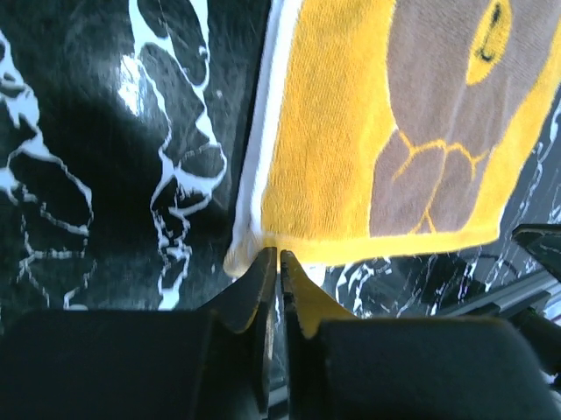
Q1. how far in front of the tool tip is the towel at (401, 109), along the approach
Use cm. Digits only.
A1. 6.4

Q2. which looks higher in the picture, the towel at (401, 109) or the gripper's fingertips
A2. the towel at (401, 109)

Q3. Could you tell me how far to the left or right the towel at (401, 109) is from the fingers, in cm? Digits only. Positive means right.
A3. 6.0

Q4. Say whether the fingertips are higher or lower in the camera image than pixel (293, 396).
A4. higher

